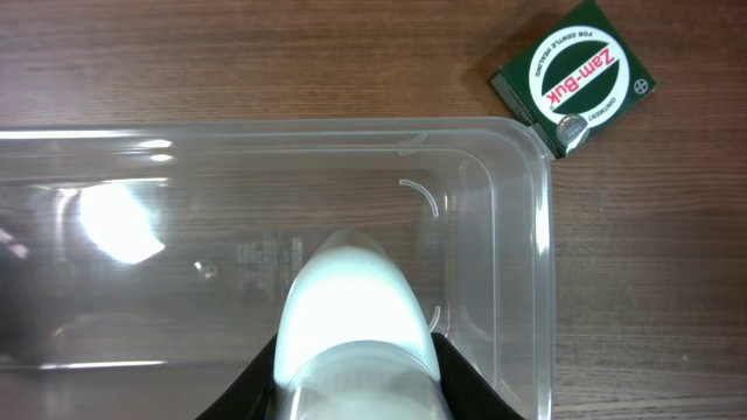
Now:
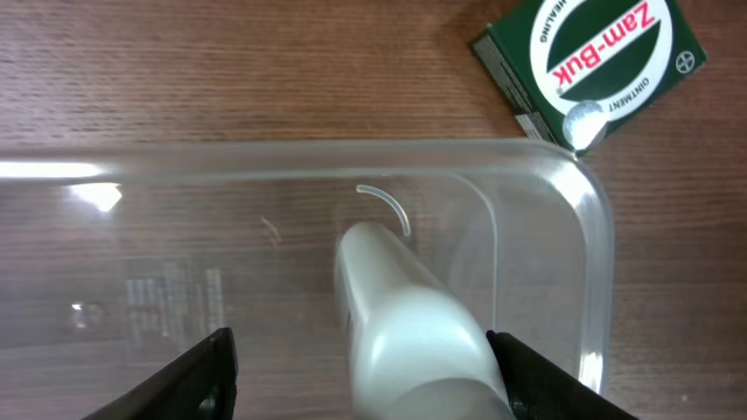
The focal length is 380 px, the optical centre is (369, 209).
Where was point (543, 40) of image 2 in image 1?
[537, 75]
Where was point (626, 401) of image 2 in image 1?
[633, 358]
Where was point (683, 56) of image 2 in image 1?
[639, 82]
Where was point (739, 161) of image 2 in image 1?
[703, 160]
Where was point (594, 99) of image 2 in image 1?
[577, 113]
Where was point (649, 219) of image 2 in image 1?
[635, 205]
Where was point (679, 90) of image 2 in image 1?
[646, 108]
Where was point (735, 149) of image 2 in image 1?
[699, 151]
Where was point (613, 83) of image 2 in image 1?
[590, 101]
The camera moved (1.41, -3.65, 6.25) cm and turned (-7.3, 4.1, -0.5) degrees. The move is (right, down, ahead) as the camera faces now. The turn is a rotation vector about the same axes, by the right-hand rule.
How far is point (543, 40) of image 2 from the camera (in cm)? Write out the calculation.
Same point in image 1: (537, 75)
Lens distortion: small
With the camera's turn undone = (537, 75) rotated by (7.3, -4.1, 0.5) degrees = (515, 24)
Shift in x = 515 - 543 = -28 px
Pixels from centre = 515 - 369 = 146 px
Depth = (focal length * move right - pixels from centre * move ahead) / shift = (380 * 1.41 - 146 * 6.25) / (-28) = (535.8 - 912.5) / (-28) = -376.7 / (-28) = 13.5 cm
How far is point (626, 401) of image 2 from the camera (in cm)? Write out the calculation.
Same point in image 1: (633, 358)
Lens distortion: small
With the camera's turn undone = (633, 358) rotated by (7.3, -4.1, 0.5) degrees = (584, 301)
Shift in y = 301 - 401 = -100 px
Pixels from centre = 301 - 209 = 92 px
Depth = (focal length * move down - pixels from centre * move ahead) / shift = (380 * (-3.65) - 92 * 6.25) / (-100) = (-1387 - 575) / (-100) = -1962 / (-100) = 19.6 cm
